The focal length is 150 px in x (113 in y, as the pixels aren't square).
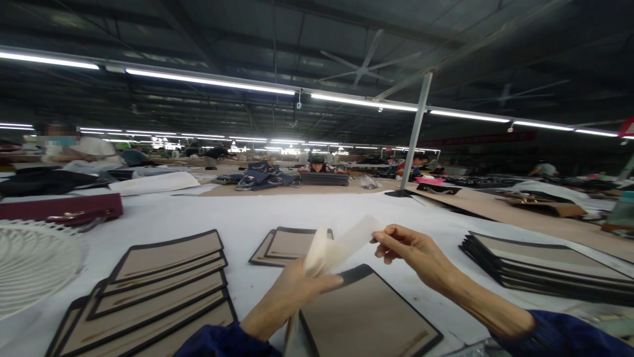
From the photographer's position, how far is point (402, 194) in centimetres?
109.0

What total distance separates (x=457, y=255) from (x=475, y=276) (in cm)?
9.2

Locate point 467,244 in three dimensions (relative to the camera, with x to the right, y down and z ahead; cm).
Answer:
(45.5, 25.0, 45.8)

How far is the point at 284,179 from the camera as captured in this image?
132.4 cm

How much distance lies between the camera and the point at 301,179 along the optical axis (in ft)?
4.75

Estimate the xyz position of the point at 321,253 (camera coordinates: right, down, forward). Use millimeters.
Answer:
(11, 162, 260)

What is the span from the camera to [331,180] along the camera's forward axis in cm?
147.3

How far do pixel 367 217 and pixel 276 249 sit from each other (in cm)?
28.4

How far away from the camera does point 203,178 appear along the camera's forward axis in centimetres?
126.8

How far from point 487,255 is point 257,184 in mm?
1188

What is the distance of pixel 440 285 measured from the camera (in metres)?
0.18

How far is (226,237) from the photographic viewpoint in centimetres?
46.7

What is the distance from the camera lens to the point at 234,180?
4.542 ft

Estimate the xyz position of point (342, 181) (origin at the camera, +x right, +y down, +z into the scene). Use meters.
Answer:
(0.266, 0.004, 1.487)

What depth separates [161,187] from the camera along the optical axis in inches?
39.23
